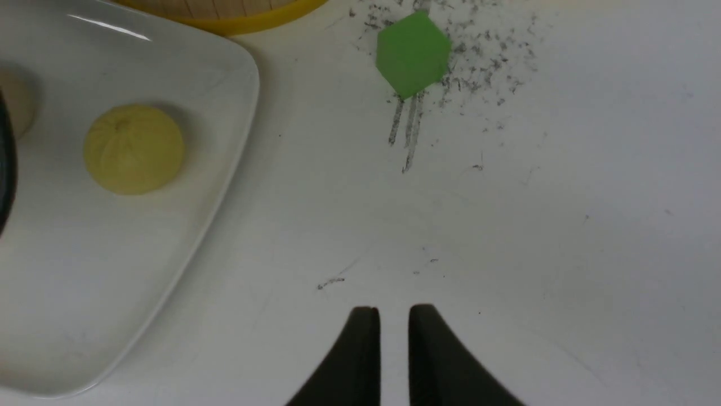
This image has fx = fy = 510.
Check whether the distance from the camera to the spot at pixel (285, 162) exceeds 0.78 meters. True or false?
false
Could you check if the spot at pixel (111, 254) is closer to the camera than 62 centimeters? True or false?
true
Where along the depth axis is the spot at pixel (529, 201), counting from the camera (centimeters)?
31.9
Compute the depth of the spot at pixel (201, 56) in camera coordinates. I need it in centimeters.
34.3
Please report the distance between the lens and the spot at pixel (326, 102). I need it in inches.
13.5
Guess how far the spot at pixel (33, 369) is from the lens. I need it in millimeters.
274
